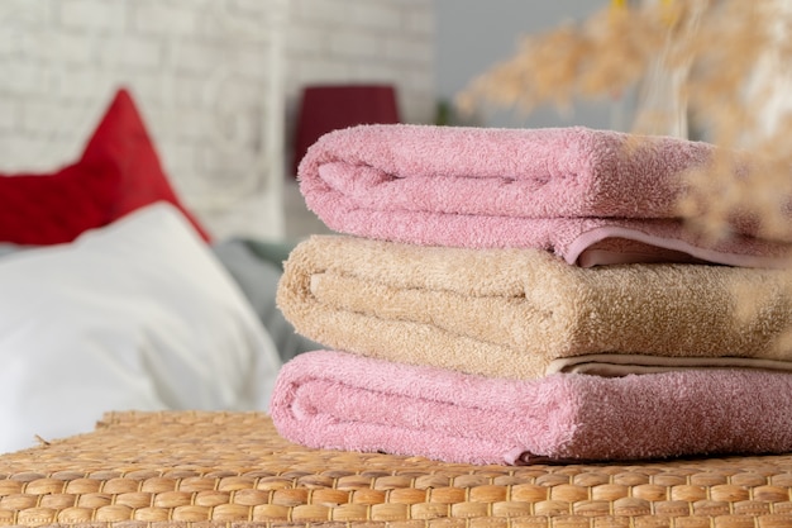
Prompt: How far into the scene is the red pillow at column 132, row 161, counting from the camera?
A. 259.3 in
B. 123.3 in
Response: B.

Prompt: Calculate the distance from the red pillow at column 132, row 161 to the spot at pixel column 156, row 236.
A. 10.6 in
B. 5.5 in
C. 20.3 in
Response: C.

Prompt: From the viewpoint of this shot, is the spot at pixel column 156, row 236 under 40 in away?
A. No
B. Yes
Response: A.

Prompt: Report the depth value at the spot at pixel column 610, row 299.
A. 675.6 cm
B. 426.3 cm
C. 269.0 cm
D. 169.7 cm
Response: D.

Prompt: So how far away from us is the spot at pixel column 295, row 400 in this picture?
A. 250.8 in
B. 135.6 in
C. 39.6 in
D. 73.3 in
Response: D.

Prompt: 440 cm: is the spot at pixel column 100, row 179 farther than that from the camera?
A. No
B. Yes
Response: A.

